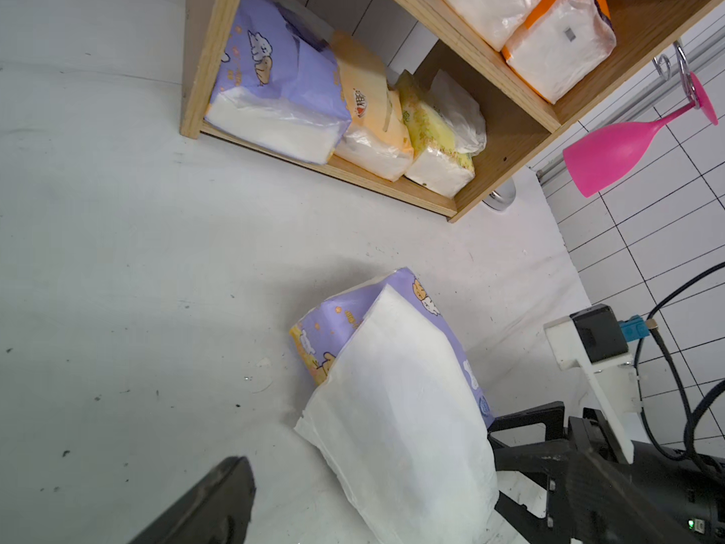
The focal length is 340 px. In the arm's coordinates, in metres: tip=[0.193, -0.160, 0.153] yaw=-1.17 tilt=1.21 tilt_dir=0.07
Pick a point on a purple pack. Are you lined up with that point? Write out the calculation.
Purple pack: pixel (323, 330)
Going straight down, the gripper lands at: (230, 498)
Error right in the image ≈ 0.016 m
Error up in the image ≈ 0.079 m
Image right, in the arm's axes = (cos(yaw), sin(yaw)) = (cos(-1.17), sin(-1.17)) = (0.390, -0.921)
Image up, in the arm's axes = (-sin(yaw), cos(yaw)) = (0.921, 0.390)
Move = error right × image right + error up × image up = 0.016 × (0.390, -0.921) + 0.079 × (0.921, 0.390) = (0.079, 0.016) m
New position = tip + move = (0.193, -0.160) + (0.079, 0.016) = (0.272, -0.144) m
Length of the move = √(0.079² + 0.016²) = 0.081 m
Lined up (within 0.02 m)? 0.081 ≥ 0.02, so no
